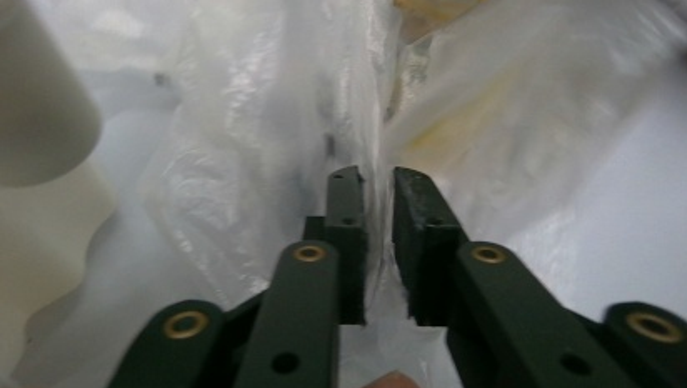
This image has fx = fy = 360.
Out of the bag at column 279, row 119 and the surface at column 531, row 360, closest to the camera is the surface at column 531, row 360.
The depth of the surface at column 552, row 260 is 107mm.
From the lens, the surface at column 172, row 114 is about 121mm away.
Measured in 3D, the distance from the bag at column 279, row 119 to the surface at column 552, row 260 is 97mm.
Between the surface at column 147, row 198 and the surface at column 497, row 197, the one more in the foreground is the surface at column 147, row 198.
Judging by eye, the surface at column 304, row 160 is 115mm from the camera.
The surface at column 105, row 24 appears at a camera distance of 137mm.
Taking depth into account, the surface at column 172, row 114 and the surface at column 147, row 198 are 37mm apart.
